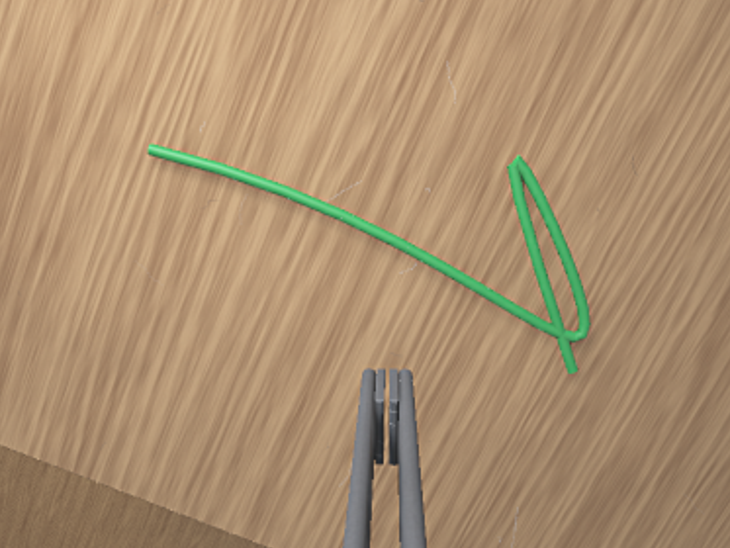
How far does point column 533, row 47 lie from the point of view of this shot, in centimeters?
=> 29.9cm
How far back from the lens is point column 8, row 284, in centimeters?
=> 34.4cm
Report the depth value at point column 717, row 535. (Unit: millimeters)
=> 360mm
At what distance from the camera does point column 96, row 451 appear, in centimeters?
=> 36.6cm
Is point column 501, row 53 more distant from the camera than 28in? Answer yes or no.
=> no
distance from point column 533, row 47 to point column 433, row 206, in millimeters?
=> 101mm
